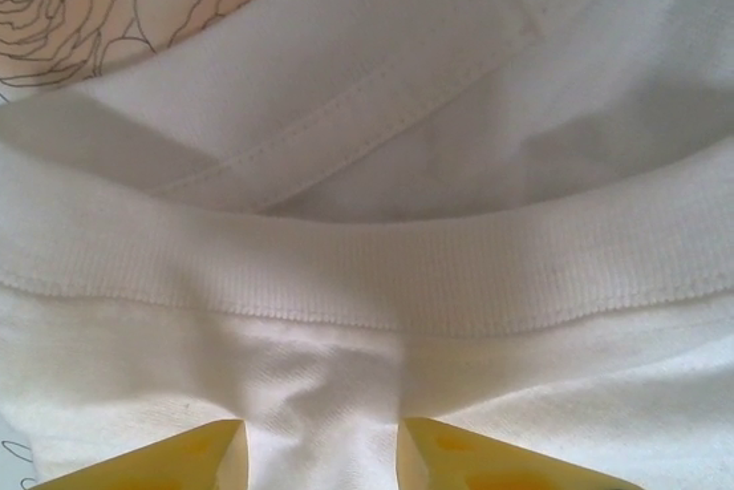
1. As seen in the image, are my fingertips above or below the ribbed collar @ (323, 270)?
below
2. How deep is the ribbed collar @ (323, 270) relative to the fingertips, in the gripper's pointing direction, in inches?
around 0.6 inches
